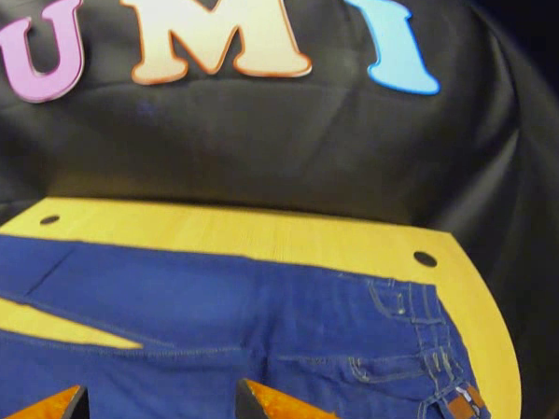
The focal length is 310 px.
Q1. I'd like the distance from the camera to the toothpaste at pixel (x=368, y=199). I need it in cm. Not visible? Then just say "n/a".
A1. n/a

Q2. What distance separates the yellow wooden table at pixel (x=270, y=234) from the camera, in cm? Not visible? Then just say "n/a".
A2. 53.0

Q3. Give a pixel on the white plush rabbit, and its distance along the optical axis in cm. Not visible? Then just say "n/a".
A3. n/a

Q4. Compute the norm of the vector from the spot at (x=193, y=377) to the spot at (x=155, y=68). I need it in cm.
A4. 56.8

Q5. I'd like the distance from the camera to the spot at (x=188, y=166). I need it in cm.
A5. 57.5

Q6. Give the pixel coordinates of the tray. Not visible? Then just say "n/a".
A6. n/a

